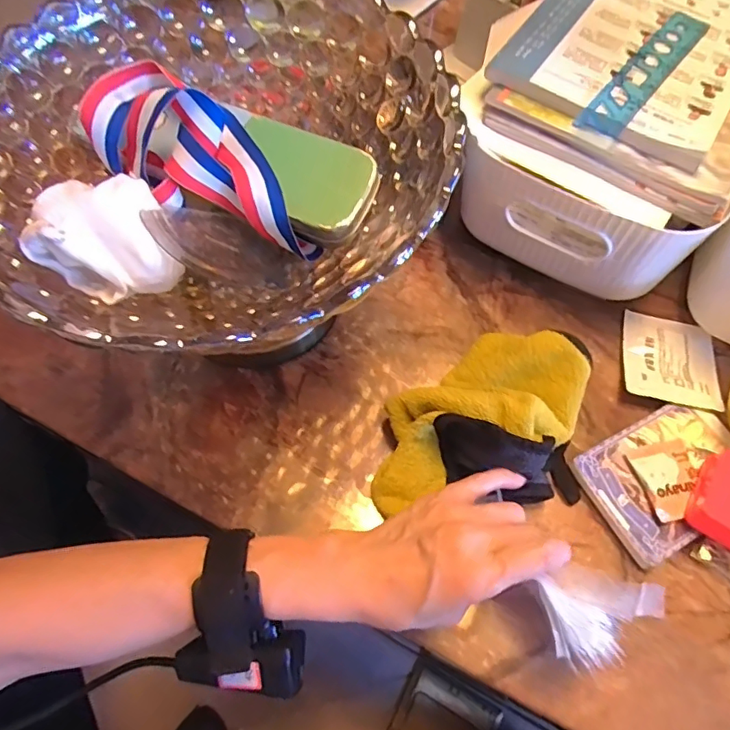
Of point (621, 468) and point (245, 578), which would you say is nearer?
point (245, 578)

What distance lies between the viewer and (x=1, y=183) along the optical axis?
32.1cm

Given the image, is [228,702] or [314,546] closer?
[314,546]

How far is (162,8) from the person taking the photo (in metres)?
0.379

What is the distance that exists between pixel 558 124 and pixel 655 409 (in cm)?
22.7

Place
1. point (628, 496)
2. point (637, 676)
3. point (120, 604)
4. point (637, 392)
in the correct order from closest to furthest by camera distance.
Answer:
point (120, 604), point (637, 676), point (628, 496), point (637, 392)

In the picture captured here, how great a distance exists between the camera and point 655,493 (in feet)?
1.211

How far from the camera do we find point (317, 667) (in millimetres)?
726

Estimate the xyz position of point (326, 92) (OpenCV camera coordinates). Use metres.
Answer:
(-0.028, -0.196, 0.382)

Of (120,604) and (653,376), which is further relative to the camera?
(653,376)

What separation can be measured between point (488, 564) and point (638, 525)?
15.3 cm

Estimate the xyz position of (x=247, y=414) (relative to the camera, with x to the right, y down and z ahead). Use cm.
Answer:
(-9.4, 4.0, 42.7)

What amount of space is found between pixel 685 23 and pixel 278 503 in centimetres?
50.1

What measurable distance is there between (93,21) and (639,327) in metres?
0.470

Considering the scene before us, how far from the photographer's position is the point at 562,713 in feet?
1.073

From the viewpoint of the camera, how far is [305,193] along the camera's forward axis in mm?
315

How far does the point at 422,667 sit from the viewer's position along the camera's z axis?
2.320 feet

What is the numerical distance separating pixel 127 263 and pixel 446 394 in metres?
0.214

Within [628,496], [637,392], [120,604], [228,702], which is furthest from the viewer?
[228,702]

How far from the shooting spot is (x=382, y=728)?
2.225 feet

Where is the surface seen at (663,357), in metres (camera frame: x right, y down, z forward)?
(0.243, -0.006, 0.432)

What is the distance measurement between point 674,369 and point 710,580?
0.516 ft

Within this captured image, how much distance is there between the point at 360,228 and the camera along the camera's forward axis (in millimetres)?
333
